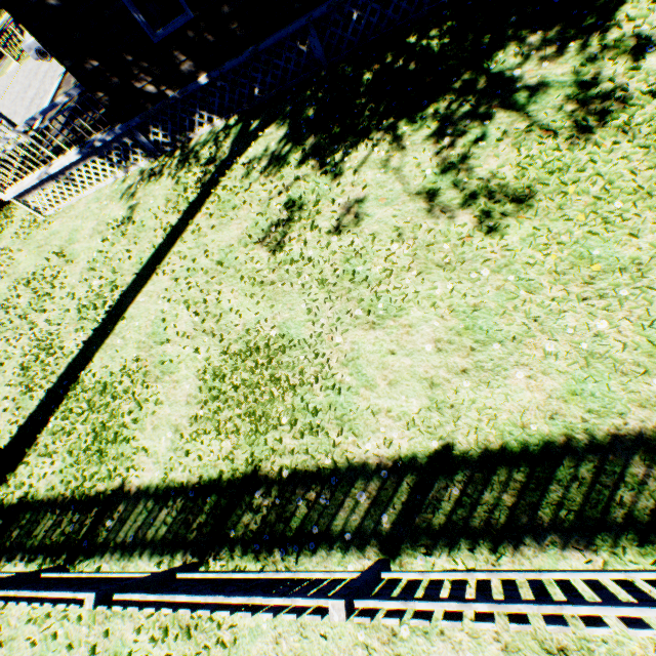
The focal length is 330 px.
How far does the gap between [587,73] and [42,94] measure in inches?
943

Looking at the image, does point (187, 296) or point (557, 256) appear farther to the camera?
point (187, 296)

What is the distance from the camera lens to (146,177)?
8977mm

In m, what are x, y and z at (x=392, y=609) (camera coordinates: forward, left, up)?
(2.31, -0.45, -1.98)

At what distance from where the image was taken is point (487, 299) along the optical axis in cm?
410

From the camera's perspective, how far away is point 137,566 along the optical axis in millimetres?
4598

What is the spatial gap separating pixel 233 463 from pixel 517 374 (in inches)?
150

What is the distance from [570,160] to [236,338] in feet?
17.9

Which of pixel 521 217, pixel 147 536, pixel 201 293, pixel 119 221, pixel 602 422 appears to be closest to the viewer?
pixel 602 422

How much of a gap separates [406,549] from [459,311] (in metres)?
2.79

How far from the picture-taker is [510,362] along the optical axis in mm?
3729

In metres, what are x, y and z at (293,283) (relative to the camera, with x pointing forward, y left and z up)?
(5.45, 0.57, 0.74)

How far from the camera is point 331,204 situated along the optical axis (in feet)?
19.0

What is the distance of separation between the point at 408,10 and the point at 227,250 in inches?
256

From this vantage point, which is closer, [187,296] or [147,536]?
[147,536]

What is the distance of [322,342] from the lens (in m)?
4.80

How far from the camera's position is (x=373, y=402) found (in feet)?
13.7

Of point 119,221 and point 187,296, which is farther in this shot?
point 119,221

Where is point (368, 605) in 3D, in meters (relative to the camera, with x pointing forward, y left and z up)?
(2.40, -0.30, -2.03)

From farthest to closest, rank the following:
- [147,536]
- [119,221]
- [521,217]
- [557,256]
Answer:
[119,221], [147,536], [521,217], [557,256]

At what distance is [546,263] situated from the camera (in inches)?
157

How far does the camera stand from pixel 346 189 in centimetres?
580

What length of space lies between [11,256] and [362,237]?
39.0 ft
